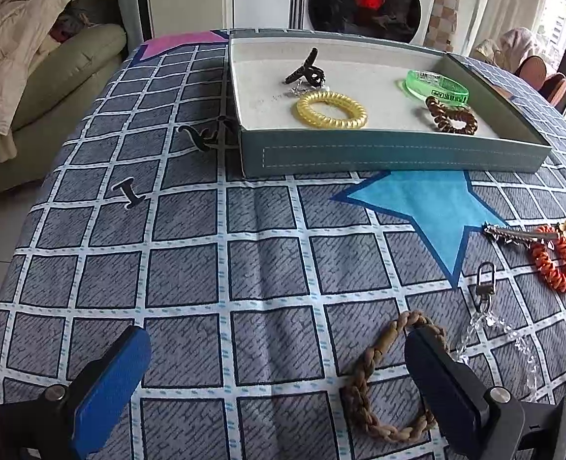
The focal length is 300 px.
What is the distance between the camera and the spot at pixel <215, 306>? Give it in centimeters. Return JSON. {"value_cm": 13.5}
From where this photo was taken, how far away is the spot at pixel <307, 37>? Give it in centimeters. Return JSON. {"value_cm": 30.1}
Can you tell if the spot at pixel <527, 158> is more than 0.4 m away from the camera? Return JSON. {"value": false}
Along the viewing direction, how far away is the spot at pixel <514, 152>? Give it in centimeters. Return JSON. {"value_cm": 19.8}
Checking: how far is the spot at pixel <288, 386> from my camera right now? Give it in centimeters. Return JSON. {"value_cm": 11.4}
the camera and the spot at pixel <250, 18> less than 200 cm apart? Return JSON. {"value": true}
